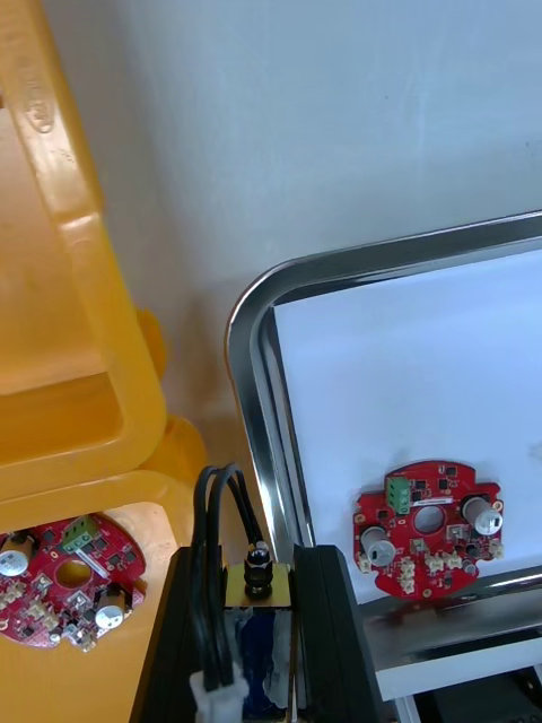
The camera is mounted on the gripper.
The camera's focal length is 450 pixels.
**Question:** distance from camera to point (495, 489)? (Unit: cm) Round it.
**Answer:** 26 cm

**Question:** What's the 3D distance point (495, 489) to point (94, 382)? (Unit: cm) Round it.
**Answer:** 23 cm

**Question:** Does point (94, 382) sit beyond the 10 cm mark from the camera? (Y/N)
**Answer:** Y

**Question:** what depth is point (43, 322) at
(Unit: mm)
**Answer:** 213 mm

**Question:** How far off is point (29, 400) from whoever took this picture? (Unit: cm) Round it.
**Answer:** 21 cm

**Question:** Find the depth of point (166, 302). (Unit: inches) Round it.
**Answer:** 9 in

